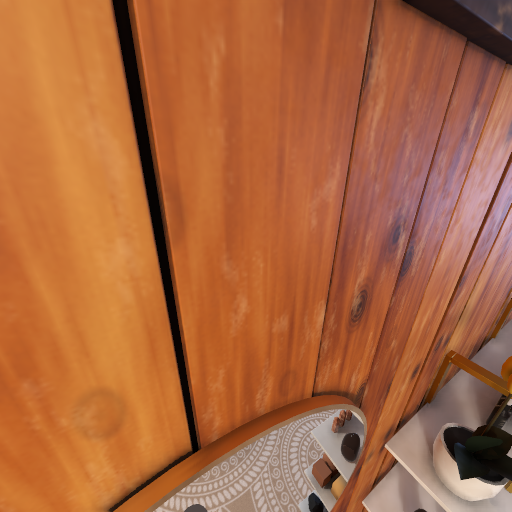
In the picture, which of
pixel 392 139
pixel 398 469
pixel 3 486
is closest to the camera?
pixel 3 486

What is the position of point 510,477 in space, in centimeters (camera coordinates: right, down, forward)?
(59.0, 51.4, 53.7)

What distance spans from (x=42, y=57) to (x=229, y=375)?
26.5 centimetres

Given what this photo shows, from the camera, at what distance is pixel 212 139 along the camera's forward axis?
15.1cm

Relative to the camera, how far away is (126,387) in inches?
7.55

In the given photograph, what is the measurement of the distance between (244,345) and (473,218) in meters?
0.537

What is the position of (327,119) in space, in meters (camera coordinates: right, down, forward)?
(0.059, -0.113, 0.192)

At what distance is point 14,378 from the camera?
14.7cm

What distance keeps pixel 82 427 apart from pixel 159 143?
223 mm

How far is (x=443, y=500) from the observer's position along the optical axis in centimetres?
60.9

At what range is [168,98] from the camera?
5.17 inches

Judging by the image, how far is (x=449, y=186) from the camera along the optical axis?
363 mm

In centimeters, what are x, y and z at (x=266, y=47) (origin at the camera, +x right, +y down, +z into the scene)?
(0.7, -13.4, 14.8)

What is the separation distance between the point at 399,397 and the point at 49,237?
87.4cm

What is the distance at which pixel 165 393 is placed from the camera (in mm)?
215

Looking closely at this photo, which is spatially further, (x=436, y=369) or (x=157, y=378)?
(x=436, y=369)

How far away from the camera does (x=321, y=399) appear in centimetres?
36.7

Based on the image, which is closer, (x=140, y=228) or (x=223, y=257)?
(x=140, y=228)

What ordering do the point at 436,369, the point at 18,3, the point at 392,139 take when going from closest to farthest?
the point at 18,3, the point at 392,139, the point at 436,369

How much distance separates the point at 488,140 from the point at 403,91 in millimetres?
276

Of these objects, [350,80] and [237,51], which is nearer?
[237,51]

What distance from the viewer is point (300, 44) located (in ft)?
0.521
